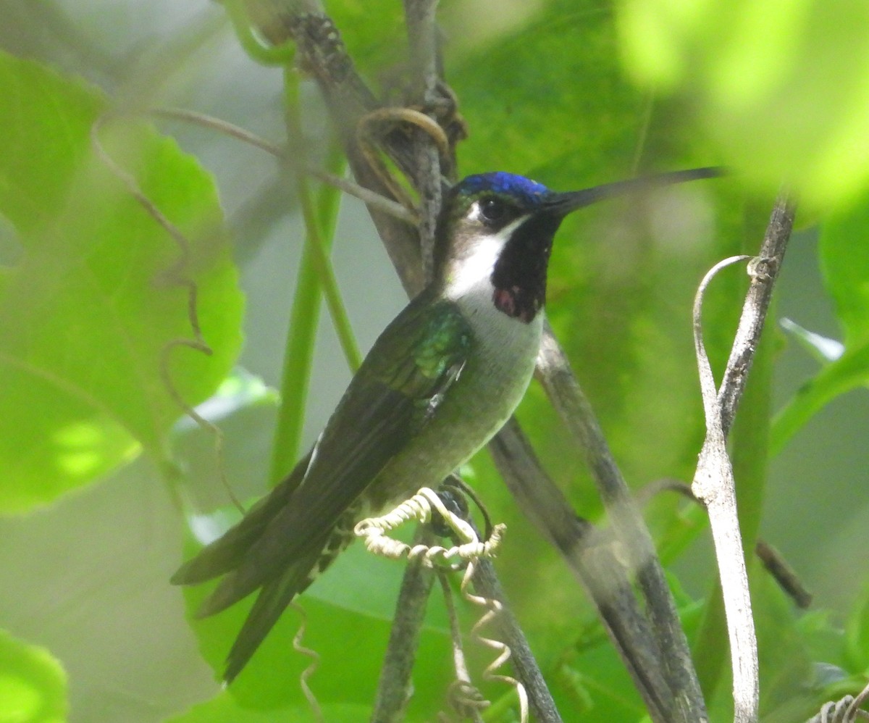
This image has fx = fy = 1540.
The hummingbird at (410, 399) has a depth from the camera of 25.5 centimeters.
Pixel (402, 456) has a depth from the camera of 25.5 centimeters.
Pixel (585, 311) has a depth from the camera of 28.2 centimeters.
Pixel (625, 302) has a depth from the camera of 27.9 centimeters.
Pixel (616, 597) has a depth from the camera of 22.6 centimeters.
